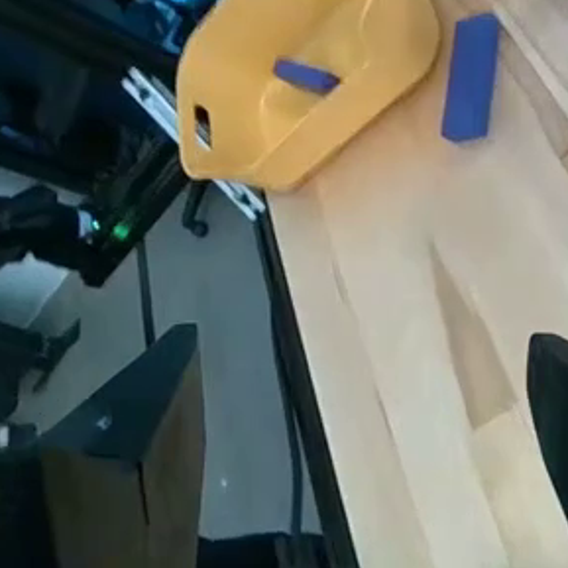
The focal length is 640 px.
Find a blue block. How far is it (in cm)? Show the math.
Position in the image: (478, 32)
Edge pixels: (463, 141), (480, 14)
Apparent size = sqrt((480 - 463)^2 + (141 - 14)^2) = 128 px
True size ≈ 8.0 cm
Distance from the camera = focal length * true size / apparent size = 640 * 8.0 / 128 = 40.0 cm
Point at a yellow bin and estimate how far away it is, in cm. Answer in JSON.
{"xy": [325, 4], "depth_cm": 50.1}
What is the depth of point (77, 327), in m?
2.95
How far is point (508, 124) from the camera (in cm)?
36.8
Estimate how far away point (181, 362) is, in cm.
8.9
